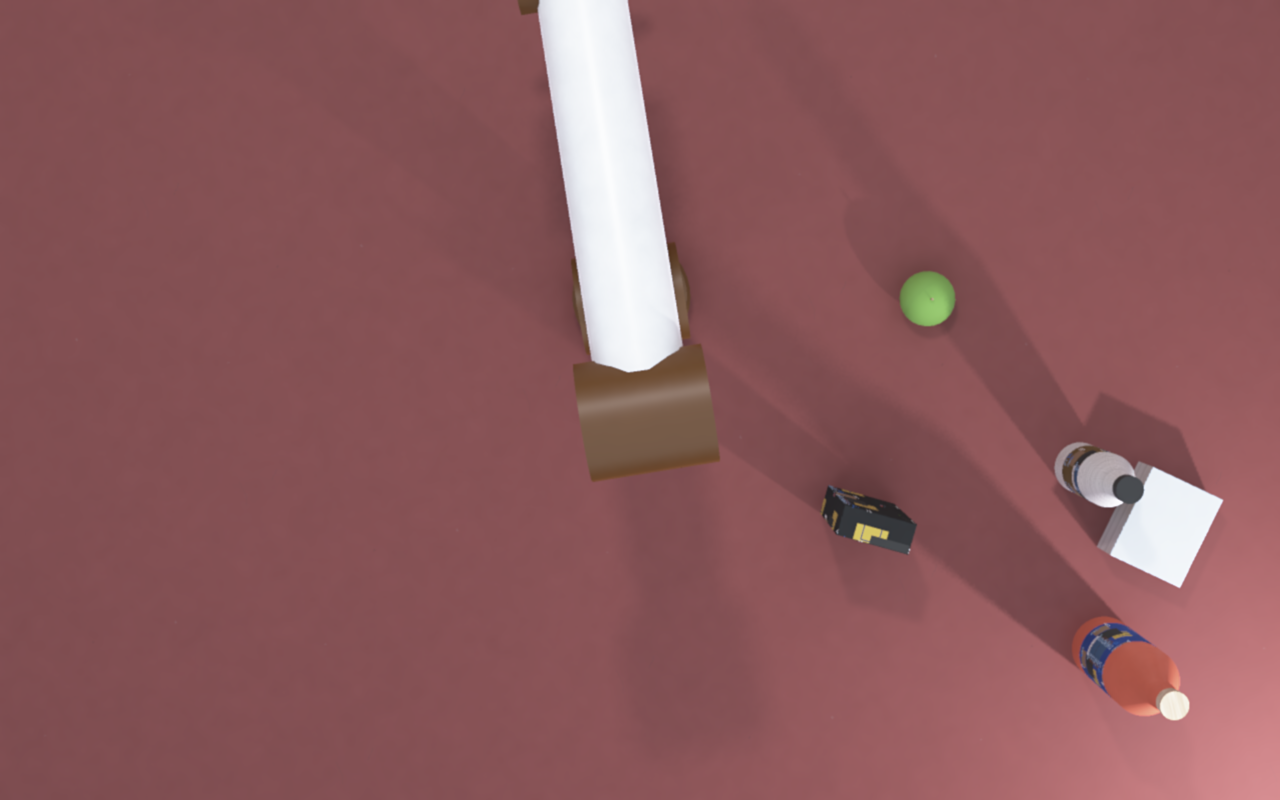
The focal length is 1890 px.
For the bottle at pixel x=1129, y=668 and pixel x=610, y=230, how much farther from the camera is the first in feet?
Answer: It's 1.4 feet farther away.
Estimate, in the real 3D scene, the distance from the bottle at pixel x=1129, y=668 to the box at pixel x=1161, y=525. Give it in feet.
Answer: I get 0.7 feet.
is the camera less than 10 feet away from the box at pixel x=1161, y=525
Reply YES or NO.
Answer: YES.
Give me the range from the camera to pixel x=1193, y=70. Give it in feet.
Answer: Pixel x=1193, y=70 sits about 7.3 feet away.
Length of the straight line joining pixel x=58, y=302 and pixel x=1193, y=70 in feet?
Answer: roughly 4.5 feet
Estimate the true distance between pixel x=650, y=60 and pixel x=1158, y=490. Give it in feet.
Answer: 2.5 feet or so.
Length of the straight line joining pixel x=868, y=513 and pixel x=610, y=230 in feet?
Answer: About 1.9 feet, straight-line.
